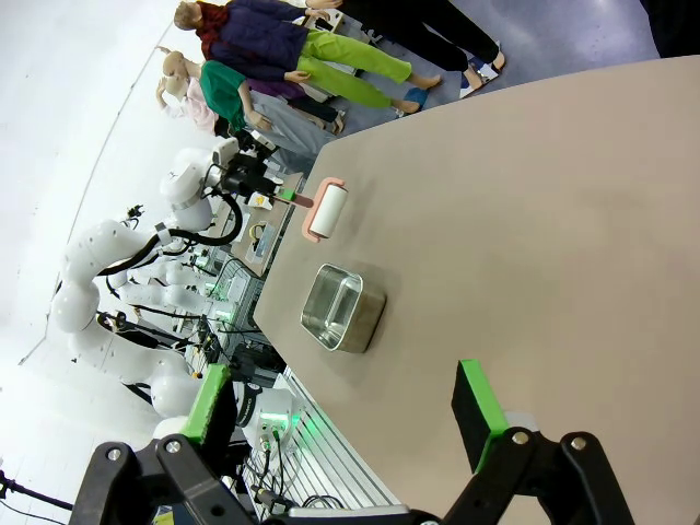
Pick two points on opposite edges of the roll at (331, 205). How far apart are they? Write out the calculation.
Real size ~ 10.1 cm
Edge pixels: (319, 234), (339, 187)
Size in the image = sqrt((339 - 319)**2 + (234 - 187)**2) = 51 px
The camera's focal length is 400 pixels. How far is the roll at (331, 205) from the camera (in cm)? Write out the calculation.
Depth = focal length * real size / size in the image = 400 * 10.1 / 51 = 79.2 cm
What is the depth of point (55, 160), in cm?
325.2
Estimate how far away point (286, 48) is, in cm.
221.4
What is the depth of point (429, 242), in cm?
58.3
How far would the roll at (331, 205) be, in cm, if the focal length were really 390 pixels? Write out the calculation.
Depth = focal length * real size / size in the image = 390 * 10.1 / 51 = 77.2 cm
